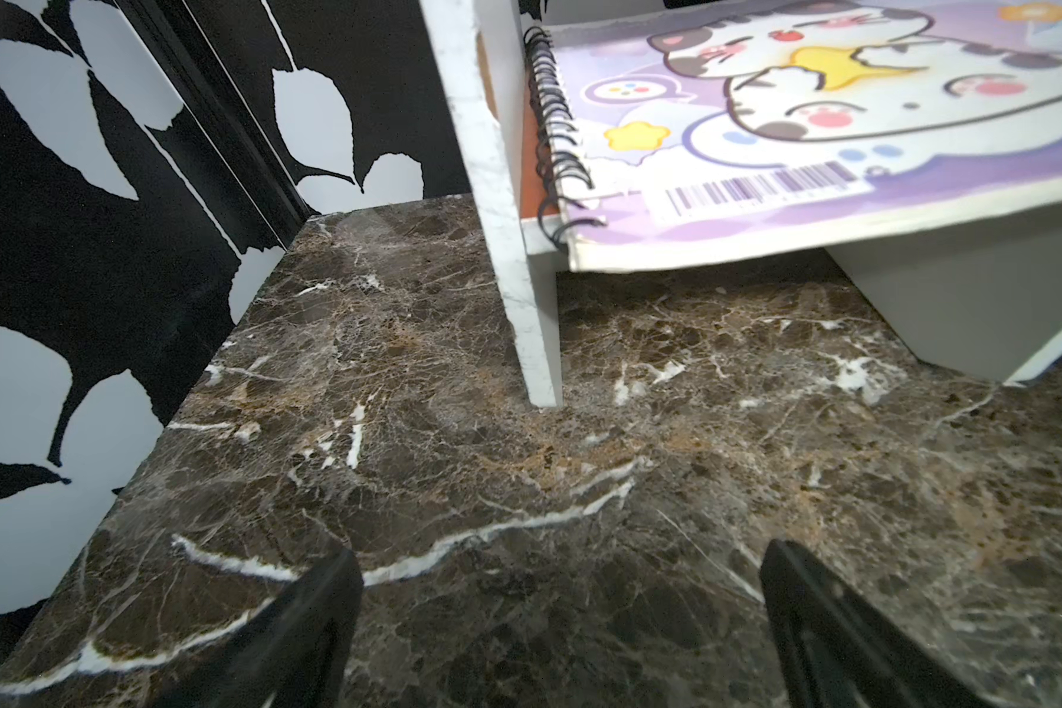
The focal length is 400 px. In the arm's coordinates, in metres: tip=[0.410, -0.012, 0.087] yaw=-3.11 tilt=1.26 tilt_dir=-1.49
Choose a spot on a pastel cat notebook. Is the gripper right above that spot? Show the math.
Pastel cat notebook: at (750, 128)
Spot straight below the gripper: (576, 639)
Gap right in the picture ≈ 0.063 m
Gap up in the picture ≈ 0.083 m
Picture right, in the arm's axes = (cos(yaw), sin(yaw)) = (cos(-3.11), sin(-3.11)) = (-1.000, -0.032)
Picture up, in the arm's axes = (-sin(yaw), cos(yaw)) = (0.032, -1.000)
Move = gap right × picture right + gap up × picture up = 0.063 × (-1.000, -0.032) + 0.083 × (0.032, -1.000) = (-0.060, -0.085) m
Target = tip + move = (0.410, -0.012) + (-0.060, -0.085) = (0.350, -0.097) m
Distance to move = √((-0.060)² + (-0.085)²) = 0.104 m
Lined up (within 0.02 m)? 0.104 ≥ 0.02, so no
